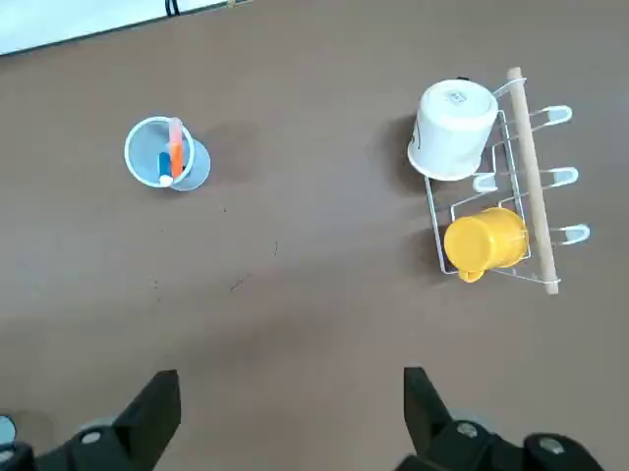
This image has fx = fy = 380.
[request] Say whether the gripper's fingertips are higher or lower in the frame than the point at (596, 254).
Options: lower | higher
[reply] lower
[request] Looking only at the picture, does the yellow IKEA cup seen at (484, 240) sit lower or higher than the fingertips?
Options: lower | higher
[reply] higher
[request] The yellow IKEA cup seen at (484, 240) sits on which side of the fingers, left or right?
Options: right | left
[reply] right
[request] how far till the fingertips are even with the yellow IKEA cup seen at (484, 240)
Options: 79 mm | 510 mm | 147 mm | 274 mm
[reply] 274 mm
